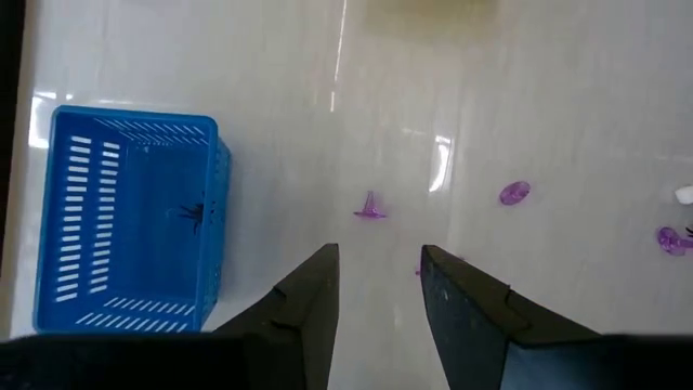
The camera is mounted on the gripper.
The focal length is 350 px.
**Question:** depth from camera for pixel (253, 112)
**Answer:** 28.2 centimetres

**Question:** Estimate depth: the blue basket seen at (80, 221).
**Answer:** 25.2 centimetres

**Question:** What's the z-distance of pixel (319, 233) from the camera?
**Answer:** 27.9 centimetres

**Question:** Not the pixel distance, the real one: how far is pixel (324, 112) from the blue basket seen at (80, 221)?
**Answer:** 19.7 centimetres

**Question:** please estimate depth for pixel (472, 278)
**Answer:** 8.0 centimetres

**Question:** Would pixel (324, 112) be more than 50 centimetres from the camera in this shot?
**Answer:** no

